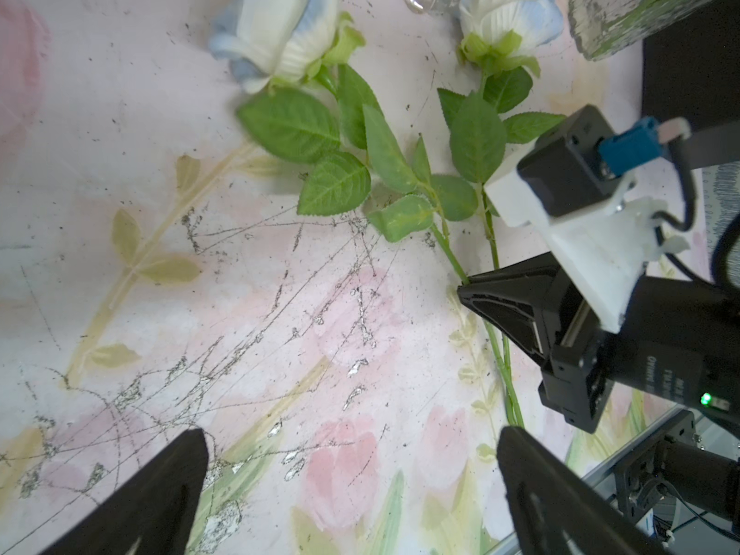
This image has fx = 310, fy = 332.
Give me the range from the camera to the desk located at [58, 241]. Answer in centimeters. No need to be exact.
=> 14 centimeters
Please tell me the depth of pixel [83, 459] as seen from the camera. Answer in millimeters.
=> 151 millimeters
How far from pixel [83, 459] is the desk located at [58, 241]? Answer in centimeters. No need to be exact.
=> 10 centimeters
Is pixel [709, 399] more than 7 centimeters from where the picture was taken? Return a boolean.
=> true
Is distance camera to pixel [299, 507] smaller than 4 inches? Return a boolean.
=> false
